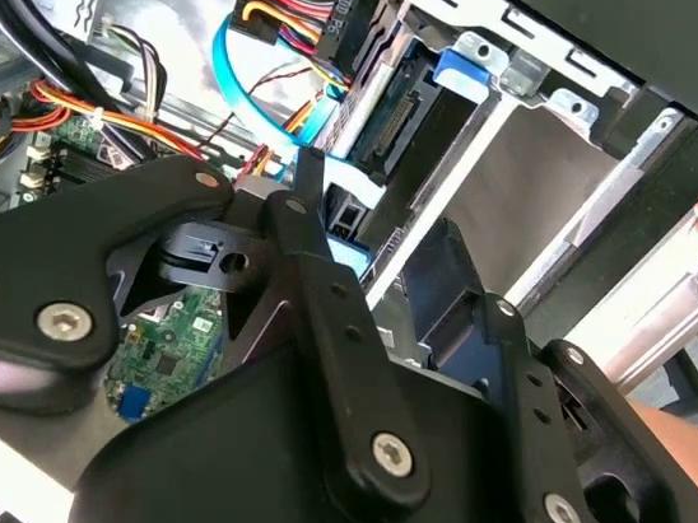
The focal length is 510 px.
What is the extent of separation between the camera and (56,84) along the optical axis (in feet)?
0.667

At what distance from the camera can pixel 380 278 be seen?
19.7cm

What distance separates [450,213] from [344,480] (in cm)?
26.7

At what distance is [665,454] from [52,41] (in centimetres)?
23.3

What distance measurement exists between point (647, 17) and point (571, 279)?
3.27 inches

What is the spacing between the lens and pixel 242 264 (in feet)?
0.358

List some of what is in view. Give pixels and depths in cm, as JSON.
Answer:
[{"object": "disk", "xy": [404, 103], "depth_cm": 16.3}]

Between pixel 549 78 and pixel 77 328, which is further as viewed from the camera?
pixel 549 78

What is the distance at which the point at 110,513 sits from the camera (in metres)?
0.053

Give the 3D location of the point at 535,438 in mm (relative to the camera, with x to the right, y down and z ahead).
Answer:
(30, 28, 83)

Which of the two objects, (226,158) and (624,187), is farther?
(226,158)

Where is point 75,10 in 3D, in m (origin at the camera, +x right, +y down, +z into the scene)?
(-0.127, -0.116, 0.224)

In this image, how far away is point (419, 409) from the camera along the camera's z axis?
8.6 centimetres

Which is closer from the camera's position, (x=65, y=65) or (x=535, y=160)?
(x=65, y=65)

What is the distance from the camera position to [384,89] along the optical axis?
0.164 metres

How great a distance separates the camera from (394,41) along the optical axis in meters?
0.162

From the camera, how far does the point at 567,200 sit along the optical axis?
0.651 feet

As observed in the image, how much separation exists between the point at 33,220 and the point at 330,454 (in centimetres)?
5.6
